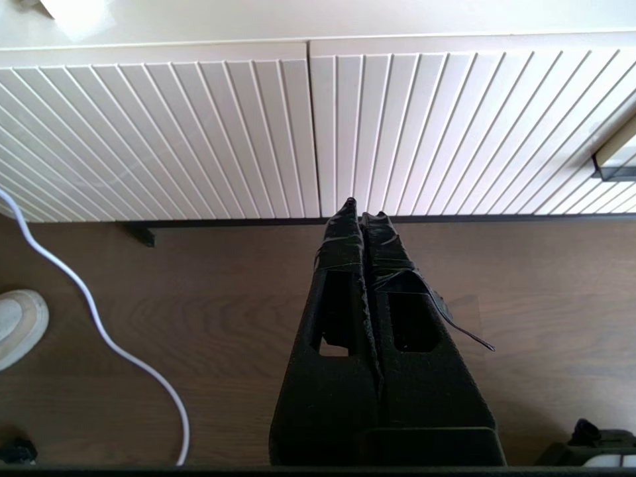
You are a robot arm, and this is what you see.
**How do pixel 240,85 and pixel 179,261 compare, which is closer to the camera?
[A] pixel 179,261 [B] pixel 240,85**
[B] pixel 240,85

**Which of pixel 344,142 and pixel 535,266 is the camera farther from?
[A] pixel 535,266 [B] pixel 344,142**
[A] pixel 535,266

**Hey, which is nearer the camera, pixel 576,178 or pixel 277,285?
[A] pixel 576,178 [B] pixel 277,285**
[A] pixel 576,178

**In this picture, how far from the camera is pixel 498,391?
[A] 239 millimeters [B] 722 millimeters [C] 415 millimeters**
[B] 722 millimeters

